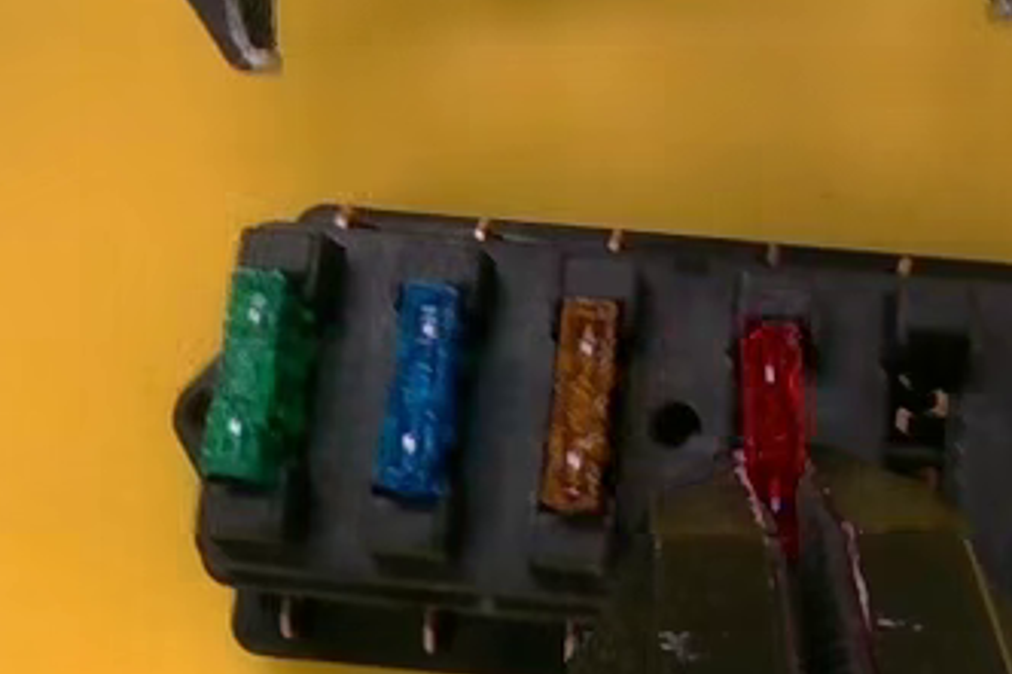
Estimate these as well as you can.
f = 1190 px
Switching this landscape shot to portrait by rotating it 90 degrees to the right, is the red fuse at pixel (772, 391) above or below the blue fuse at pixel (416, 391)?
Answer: below
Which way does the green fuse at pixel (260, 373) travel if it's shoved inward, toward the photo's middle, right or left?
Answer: right
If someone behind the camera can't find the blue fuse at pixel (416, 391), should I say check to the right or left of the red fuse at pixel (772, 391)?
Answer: left
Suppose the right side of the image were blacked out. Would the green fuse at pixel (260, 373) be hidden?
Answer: no
